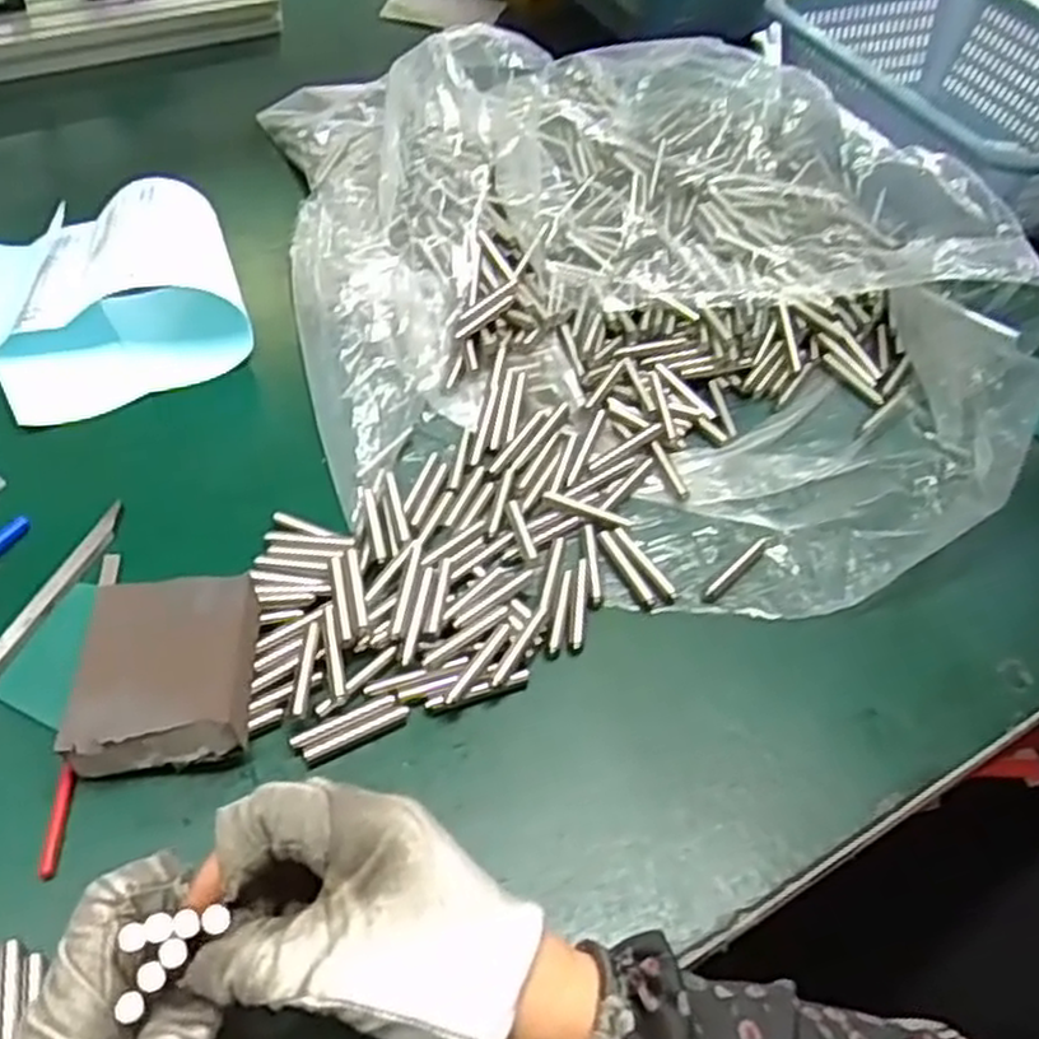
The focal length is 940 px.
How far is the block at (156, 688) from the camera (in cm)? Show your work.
Edge pixels: (73, 675), (253, 675)
Physical size: about 7.7 cm
Apparent size = 253 - 73 = 180 px
Depth = focal length * physical size / apparent size = 940 * 7.7 / 180 = 40.2 cm
